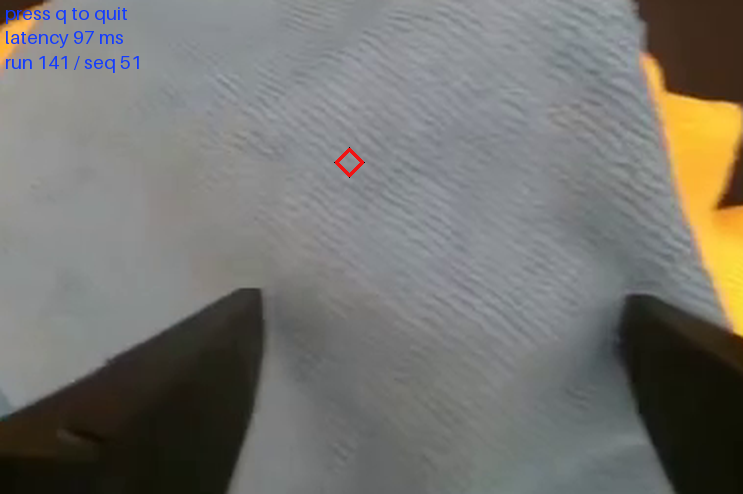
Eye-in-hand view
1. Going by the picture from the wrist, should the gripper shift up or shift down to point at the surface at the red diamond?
Up
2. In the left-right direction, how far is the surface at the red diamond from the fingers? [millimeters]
Left: 18 mm
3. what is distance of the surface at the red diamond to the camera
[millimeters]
111 mm
